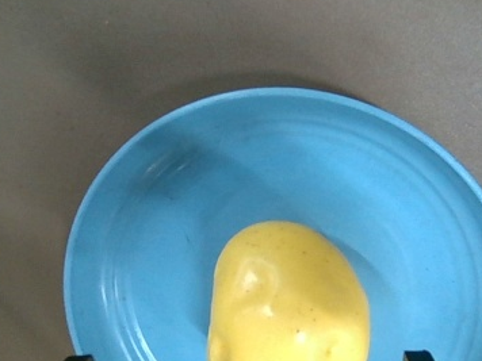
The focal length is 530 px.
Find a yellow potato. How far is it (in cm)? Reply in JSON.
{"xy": [286, 325], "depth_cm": 19.0}
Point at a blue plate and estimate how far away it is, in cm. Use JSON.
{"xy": [419, 223], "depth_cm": 21.7}
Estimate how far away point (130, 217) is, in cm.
23.1
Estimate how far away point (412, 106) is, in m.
0.214
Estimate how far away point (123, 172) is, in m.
0.219
